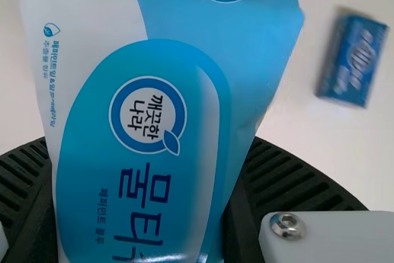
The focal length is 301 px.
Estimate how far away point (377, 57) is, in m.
0.259
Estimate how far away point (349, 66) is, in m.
0.259
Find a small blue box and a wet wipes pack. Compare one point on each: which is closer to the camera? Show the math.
Small blue box: pixel (353, 60), depth ≈ 25.7 cm
Wet wipes pack: pixel (147, 164), depth ≈ 7.6 cm
Depths: 7.6 < 25.7
Closer to the camera: wet wipes pack
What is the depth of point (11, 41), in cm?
25.7
